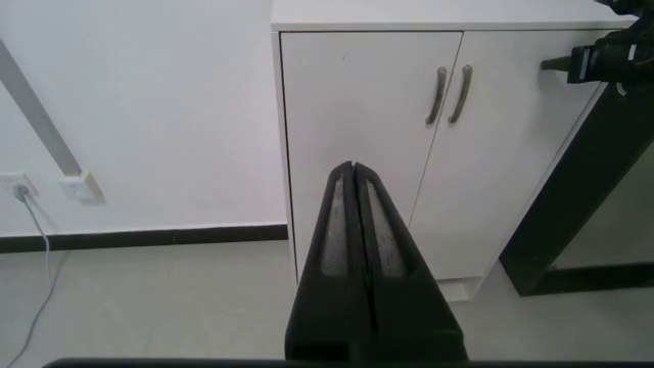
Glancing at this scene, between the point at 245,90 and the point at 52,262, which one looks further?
the point at 52,262

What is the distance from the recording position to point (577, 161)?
27.66 inches

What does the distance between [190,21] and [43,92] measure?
0.355 meters

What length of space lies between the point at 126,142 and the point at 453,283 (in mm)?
910

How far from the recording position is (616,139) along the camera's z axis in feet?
2.024

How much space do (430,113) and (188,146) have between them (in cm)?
57.5

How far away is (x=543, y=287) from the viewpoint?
3.008 feet

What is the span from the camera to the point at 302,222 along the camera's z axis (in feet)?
2.021

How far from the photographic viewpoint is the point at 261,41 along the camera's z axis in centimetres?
65.3

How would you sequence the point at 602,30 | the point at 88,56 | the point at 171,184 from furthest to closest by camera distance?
the point at 171,184, the point at 88,56, the point at 602,30

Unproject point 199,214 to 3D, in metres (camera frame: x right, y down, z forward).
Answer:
(-0.359, 0.079, 0.958)

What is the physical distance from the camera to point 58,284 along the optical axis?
0.932 metres

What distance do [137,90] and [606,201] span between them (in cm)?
97.9

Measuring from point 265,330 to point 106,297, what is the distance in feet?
1.470

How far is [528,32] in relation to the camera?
0.423 metres

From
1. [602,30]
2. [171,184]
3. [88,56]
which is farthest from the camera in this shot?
[171,184]

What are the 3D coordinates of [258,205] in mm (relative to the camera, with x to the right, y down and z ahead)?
(-192, 55, 955)

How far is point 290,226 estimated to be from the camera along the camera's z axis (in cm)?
61.5

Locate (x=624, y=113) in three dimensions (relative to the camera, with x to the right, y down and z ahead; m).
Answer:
(0.538, -0.130, 0.600)

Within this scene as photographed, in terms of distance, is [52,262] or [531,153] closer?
[531,153]

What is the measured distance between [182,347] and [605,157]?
3.306 feet

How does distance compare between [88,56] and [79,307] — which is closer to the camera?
[88,56]

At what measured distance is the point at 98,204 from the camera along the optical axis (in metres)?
0.905
